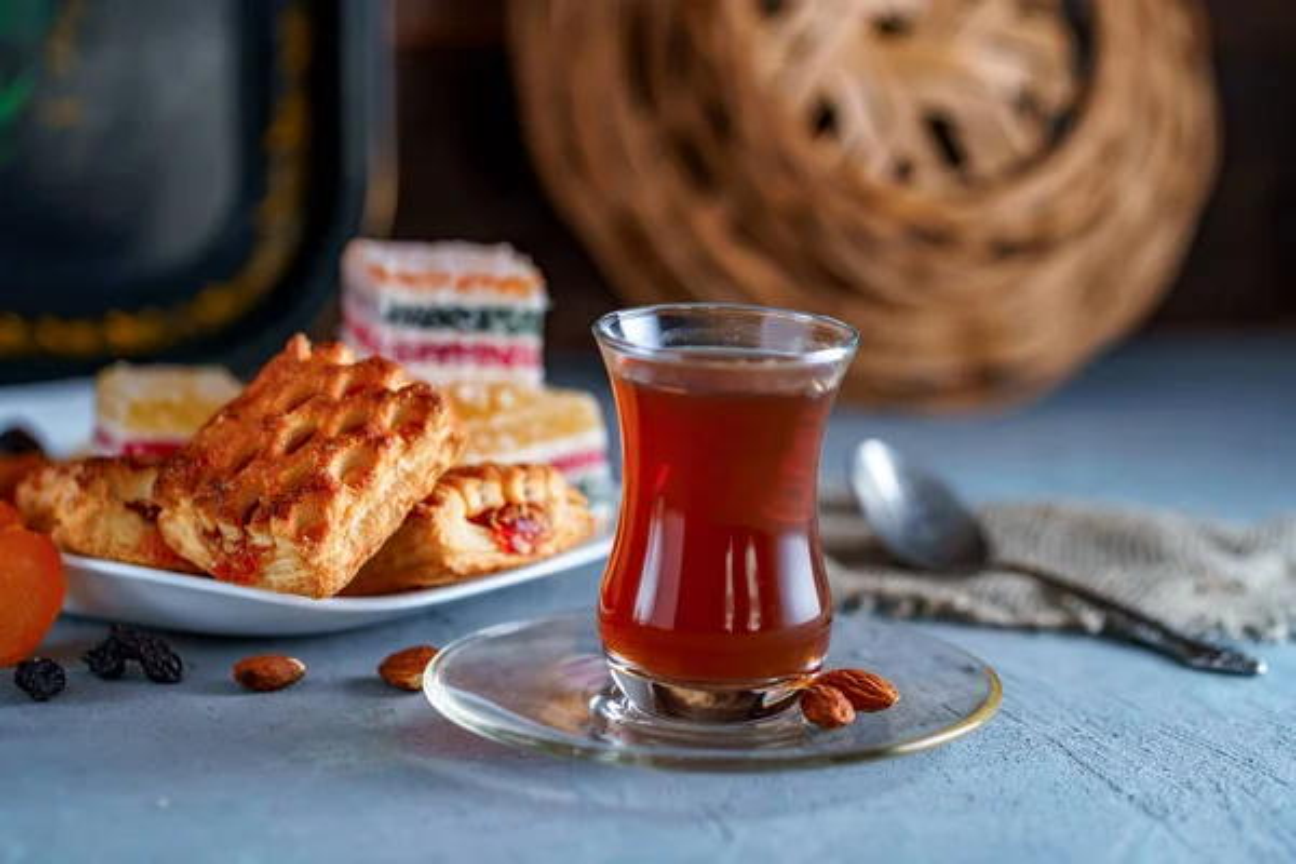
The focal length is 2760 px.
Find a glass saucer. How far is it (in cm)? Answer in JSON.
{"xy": [605, 729], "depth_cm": 56.3}
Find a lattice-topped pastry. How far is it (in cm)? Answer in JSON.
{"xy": [305, 471], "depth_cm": 61.7}
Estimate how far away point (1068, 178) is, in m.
1.027
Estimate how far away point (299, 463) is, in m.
0.618
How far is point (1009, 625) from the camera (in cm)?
69.1
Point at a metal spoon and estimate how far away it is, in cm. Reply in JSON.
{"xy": [966, 549], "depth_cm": 75.0}
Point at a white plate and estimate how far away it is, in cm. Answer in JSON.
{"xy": [266, 605], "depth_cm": 62.1}
